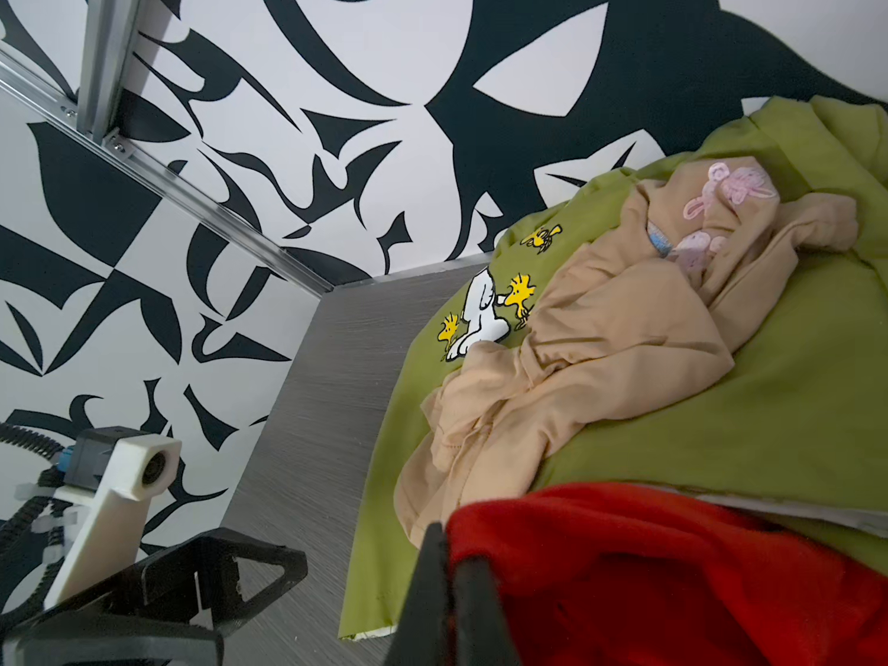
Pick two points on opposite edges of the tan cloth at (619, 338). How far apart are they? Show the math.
True span ≈ 33.9 cm
Edge pixels: (412, 541), (774, 188)
Span in pixels = √((774 - 412)² + (541 - 188)²) = 506 px
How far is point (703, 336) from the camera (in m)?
0.200
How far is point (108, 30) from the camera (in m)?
0.377
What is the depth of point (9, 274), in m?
0.524
